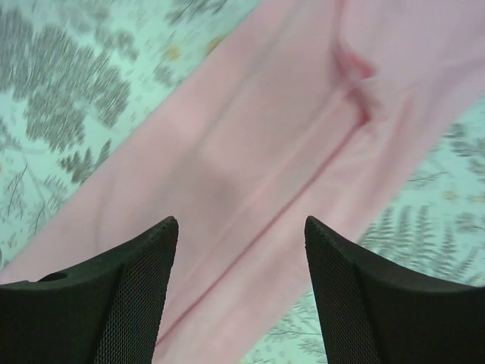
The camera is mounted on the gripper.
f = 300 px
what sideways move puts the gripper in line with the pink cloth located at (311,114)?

6.7 cm right to line up with the pink cloth located at (311,114).

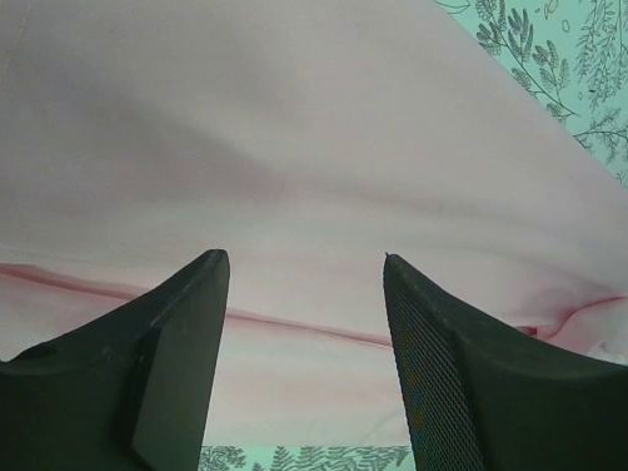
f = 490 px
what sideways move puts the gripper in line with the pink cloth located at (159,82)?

4.7 cm left to line up with the pink cloth located at (159,82).

